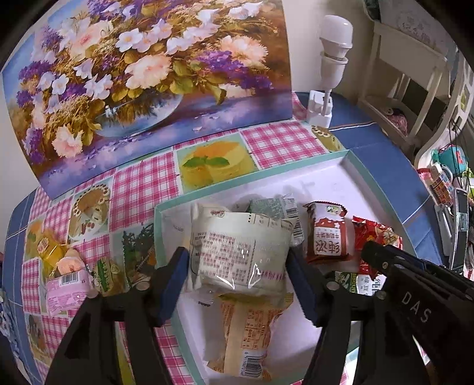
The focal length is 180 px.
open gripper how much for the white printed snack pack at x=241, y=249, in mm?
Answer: Approx. 54 mm.
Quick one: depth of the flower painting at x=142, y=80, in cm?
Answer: Approx. 21.1 cm.
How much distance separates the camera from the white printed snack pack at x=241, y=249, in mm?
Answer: Approx. 108 mm.
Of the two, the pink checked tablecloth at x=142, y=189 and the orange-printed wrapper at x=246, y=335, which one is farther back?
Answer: The pink checked tablecloth.
